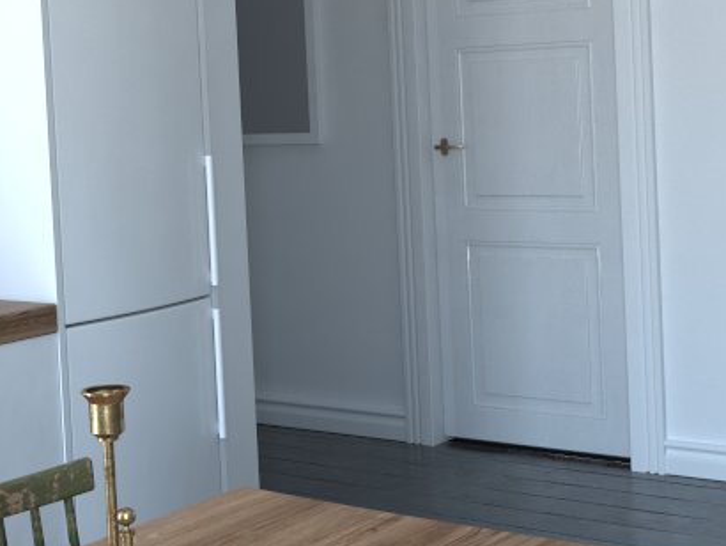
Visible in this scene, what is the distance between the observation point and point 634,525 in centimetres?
489

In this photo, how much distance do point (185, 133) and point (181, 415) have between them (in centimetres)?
77

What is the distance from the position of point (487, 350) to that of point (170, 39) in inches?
86.2

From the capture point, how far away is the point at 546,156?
5642mm

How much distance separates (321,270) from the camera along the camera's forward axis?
6209 mm

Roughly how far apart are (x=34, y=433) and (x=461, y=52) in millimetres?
2580

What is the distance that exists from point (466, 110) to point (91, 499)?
242cm

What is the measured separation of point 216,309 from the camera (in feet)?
14.2

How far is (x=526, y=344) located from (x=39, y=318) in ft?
7.92

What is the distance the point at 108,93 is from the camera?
13.0 feet

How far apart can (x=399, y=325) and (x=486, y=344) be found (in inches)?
14.0

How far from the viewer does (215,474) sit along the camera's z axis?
4406mm

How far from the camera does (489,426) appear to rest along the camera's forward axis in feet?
19.4

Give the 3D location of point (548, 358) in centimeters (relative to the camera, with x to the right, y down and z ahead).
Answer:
(67, 31, 575)

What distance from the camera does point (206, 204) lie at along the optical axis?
4333 mm

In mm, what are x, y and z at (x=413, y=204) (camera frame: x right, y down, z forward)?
(188, -259, 5889)

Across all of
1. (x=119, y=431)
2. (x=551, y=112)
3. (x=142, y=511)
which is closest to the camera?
(x=119, y=431)

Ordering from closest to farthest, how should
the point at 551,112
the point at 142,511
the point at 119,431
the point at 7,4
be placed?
the point at 119,431 → the point at 7,4 → the point at 142,511 → the point at 551,112

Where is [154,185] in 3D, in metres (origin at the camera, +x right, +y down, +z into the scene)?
(-0.55, -0.23, 4.12)

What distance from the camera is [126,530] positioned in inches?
59.3

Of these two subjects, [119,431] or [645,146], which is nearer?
[119,431]

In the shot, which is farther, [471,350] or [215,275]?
[471,350]
